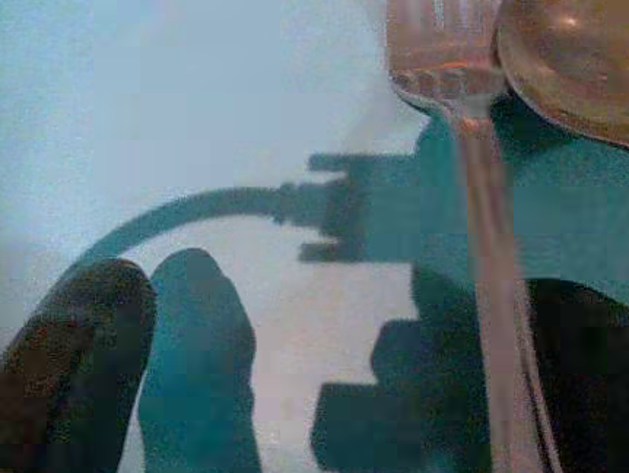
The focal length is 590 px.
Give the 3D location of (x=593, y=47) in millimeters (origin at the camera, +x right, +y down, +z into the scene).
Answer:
(52, -35, 115)

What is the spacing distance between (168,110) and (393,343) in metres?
0.066

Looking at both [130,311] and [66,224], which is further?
[66,224]

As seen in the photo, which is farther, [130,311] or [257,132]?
[257,132]

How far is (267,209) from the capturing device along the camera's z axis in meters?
0.116

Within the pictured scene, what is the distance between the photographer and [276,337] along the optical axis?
0.357 ft

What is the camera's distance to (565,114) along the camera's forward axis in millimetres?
111

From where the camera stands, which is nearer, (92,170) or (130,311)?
(130,311)

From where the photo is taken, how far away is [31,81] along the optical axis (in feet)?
0.399

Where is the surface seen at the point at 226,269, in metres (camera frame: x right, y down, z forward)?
(-0.017, 0.006, 0.113)

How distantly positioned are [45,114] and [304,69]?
55 mm

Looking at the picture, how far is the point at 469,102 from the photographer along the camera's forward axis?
11.9 cm

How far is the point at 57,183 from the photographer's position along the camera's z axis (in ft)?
0.384

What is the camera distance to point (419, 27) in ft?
0.415

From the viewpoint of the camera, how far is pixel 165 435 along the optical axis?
0.101m

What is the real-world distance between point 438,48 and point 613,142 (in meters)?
0.038

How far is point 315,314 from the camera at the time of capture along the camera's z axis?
0.363ft

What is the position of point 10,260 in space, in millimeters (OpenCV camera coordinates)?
(-58, 5, 110)

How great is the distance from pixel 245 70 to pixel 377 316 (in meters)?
0.059
